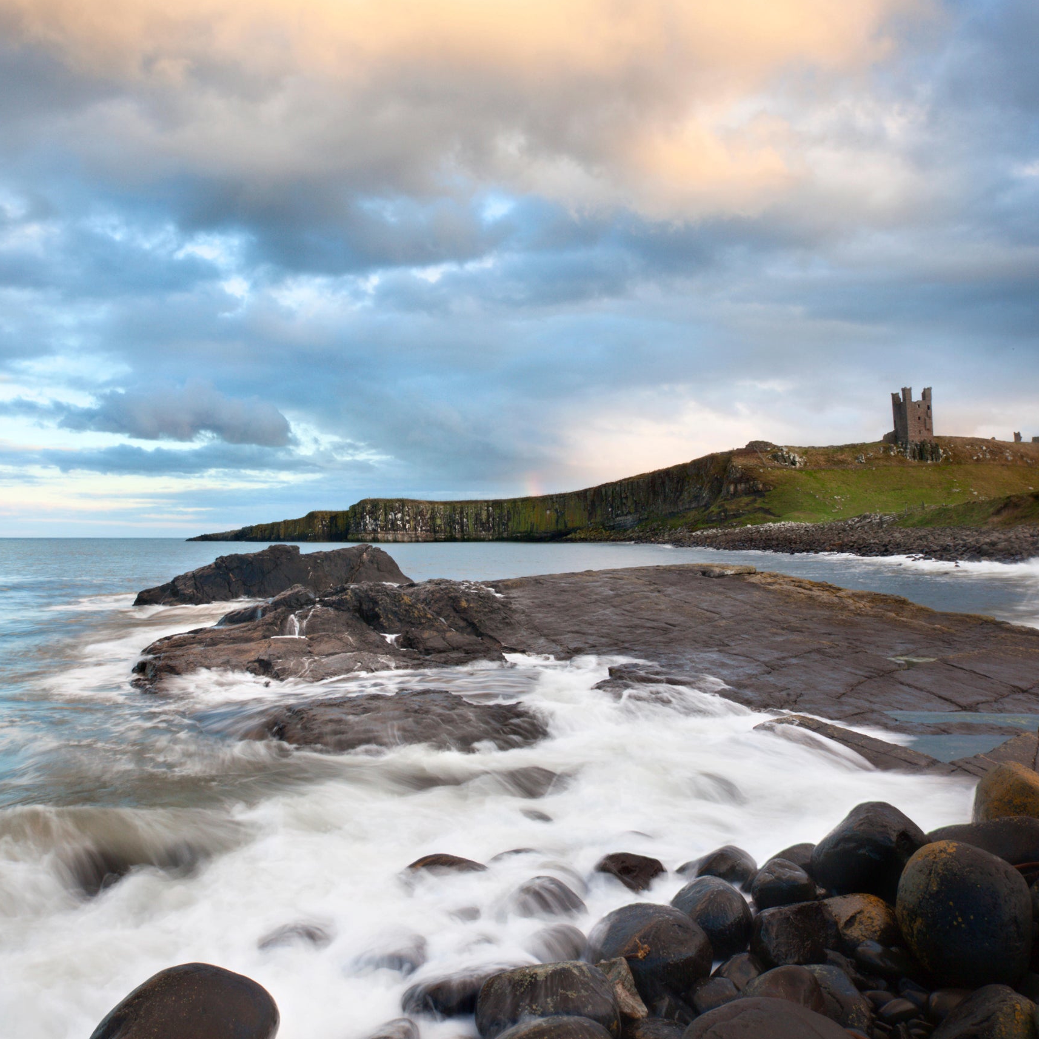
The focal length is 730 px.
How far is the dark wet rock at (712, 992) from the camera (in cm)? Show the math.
Opposite edges: (687, 1003), (733, 982)
True size ≈ 26.6 cm
Size in the image = √((733 − 687)² + (1003 − 982)²) = 51 px
Distance = focal length × true size ÷ size in the image = 730 × 26.6 ÷ 51 = 380.7 cm
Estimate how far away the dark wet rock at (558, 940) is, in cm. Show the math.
Opposite edges: (530, 943), (587, 943)
True size ≈ 36.5 cm
Size in the image = 587 − 530 = 57 px
Distance = focal length × true size ÷ size in the image = 730 × 36.5 ÷ 57 = 467.5 cm
